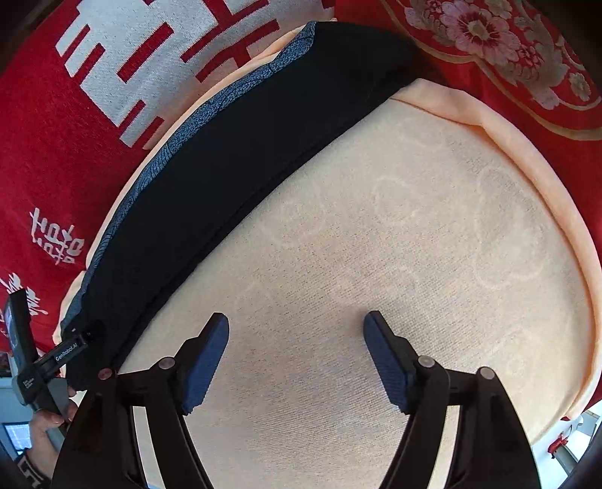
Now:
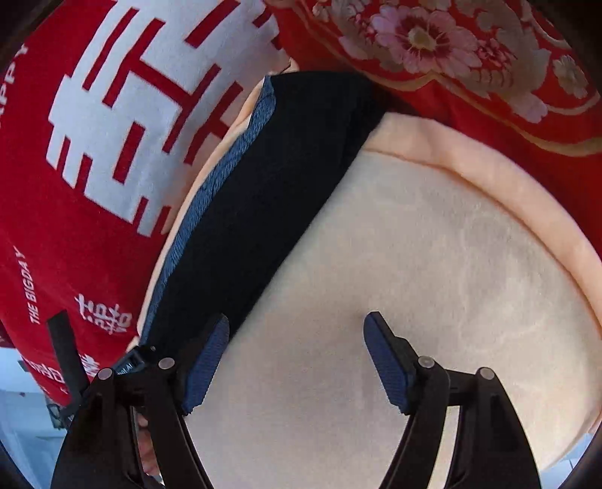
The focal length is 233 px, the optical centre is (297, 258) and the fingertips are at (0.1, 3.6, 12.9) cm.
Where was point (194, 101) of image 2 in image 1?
[232, 22]
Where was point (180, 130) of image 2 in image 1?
[207, 43]
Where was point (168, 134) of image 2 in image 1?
[193, 43]
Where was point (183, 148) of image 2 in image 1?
[202, 62]
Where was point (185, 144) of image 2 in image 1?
[205, 59]
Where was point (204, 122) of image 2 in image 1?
[232, 44]
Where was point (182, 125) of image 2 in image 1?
[211, 40]
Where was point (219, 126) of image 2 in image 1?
[242, 54]
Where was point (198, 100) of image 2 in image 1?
[236, 22]
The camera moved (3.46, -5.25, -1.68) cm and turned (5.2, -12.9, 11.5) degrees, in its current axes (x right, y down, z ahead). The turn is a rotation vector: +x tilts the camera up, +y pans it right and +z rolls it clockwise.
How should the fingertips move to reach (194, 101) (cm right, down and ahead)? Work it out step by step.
Match in image 1: (232, 22)
Lens distortion: too large to triangulate
Depth by eye ~ 21.1 cm
Right of the camera ~ -12.3 cm
Down from the camera ~ -18.7 cm
Offset = (right, down, depth) - fingertips = (-12.3, -18.7, 21.1) - (0.1, 3.6, 12.9) = (-12.4, -22.3, 8.2) cm
Between the fingers? no
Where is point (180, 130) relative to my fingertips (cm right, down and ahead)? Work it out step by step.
Match in image 1: (207, 43)
Lens distortion: too large to triangulate
Depth by eye ~ 22.9 cm
Right of the camera ~ -14.5 cm
Down from the camera ~ -15.8 cm
Offset = (right, down, depth) - fingertips = (-14.5, -15.8, 22.9) - (0.1, 3.6, 12.9) = (-14.6, -19.4, 10.0) cm
Between the fingers? no
